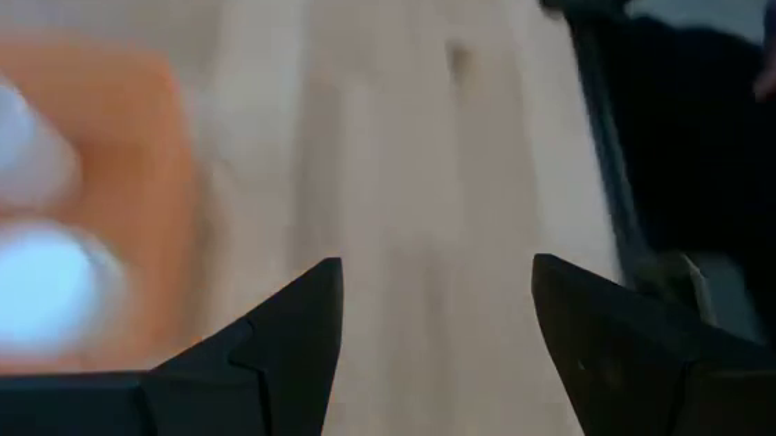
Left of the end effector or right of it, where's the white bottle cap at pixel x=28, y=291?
left
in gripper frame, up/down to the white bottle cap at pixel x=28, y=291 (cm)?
1.6 cm down
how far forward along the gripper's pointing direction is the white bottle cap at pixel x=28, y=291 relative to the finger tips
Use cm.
1.5 cm
